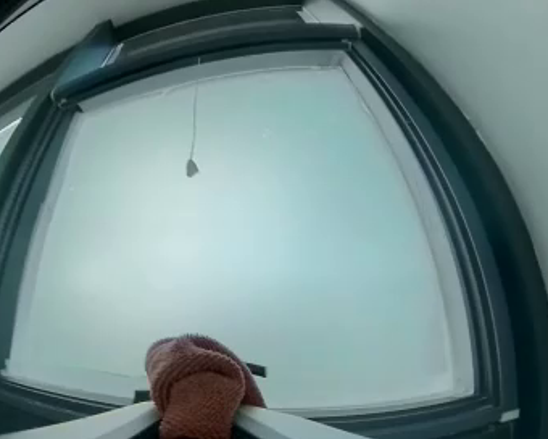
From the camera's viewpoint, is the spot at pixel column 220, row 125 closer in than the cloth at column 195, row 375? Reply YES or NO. NO
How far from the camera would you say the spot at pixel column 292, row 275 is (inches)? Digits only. 13.7
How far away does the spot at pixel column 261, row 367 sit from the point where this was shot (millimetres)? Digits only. 235
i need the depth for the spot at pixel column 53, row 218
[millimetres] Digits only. 401
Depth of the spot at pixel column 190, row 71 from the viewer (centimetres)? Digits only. 57.9
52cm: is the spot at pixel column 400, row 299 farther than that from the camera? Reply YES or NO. NO
